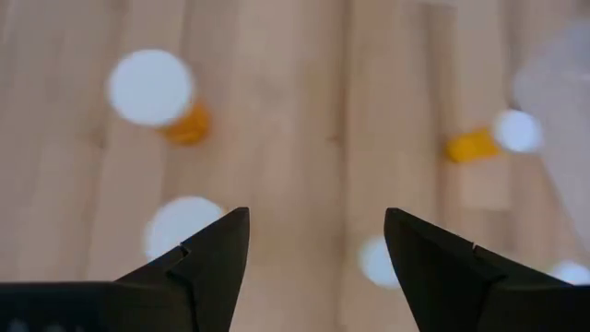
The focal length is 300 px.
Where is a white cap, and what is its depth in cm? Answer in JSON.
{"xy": [150, 88], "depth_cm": 16.0}
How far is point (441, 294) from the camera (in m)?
0.073
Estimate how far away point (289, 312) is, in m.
0.210
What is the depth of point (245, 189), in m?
0.221
